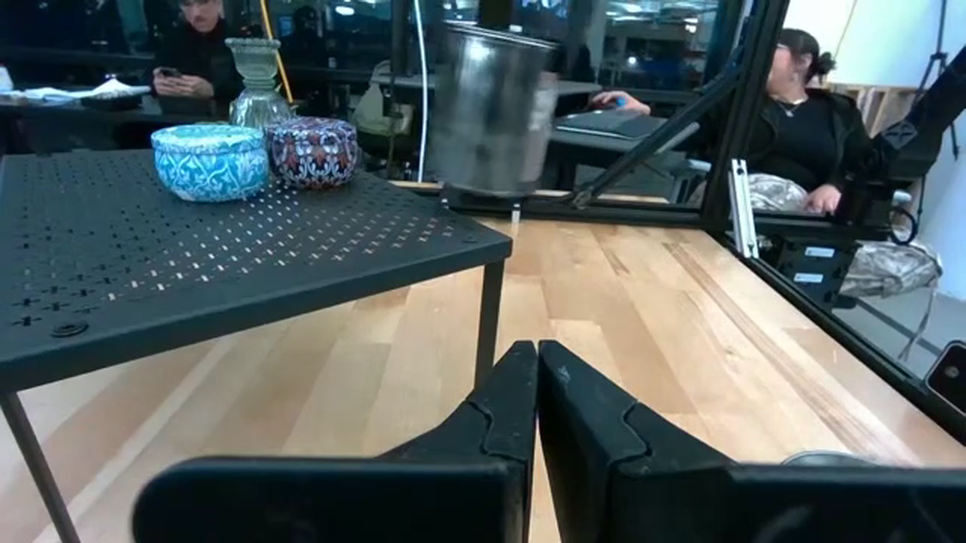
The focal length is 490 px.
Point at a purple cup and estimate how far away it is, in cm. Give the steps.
Pixel: (313, 151)
Edge pixels: (312, 118), (312, 187)
Apparent size = 187 − 118 = 69 px
Real size ≈ 4.7 cm
Distance from the camera = focal length × real size / apparent size = 490 × 4.7 / 69 = 33.4 cm
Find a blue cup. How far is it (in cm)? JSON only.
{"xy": [213, 157], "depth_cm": 28.0}
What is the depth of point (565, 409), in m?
0.077
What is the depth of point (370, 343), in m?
0.410
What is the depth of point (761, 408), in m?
0.368
